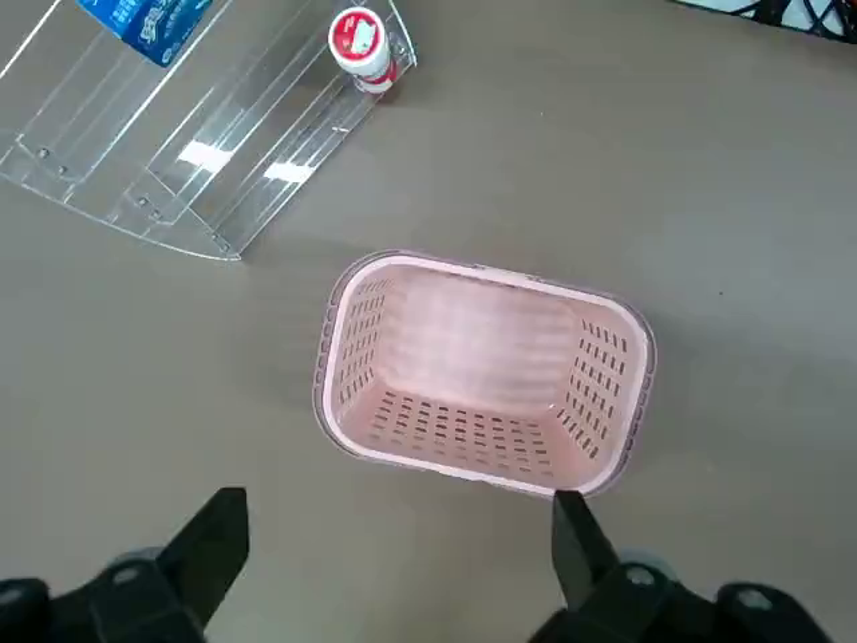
From the jaws, how far left or right is the blue packet? Use cm. Use signs: + is right. -> -20.0
in the cam frame, jaws up or down toward the blue packet -> up
Along the approach direction, how far must the gripper still advance to reach the blue packet? Use cm. -> 25.5
